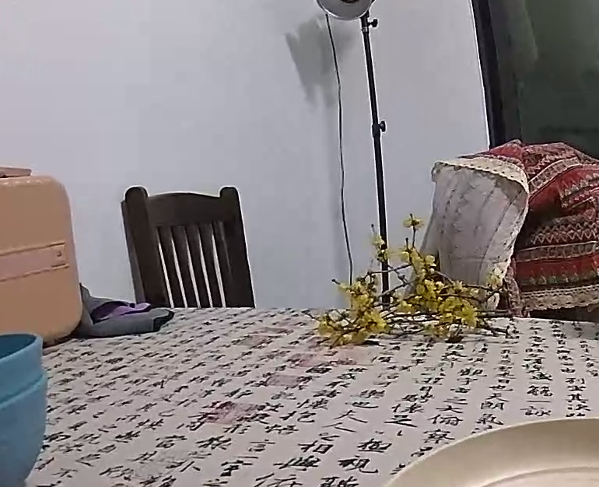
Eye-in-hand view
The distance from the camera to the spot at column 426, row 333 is 2.3 ft.
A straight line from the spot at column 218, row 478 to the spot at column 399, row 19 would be 7.0 ft long.
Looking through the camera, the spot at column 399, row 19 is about 7.0 ft away.
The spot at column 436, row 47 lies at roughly 6.9 ft from the camera.
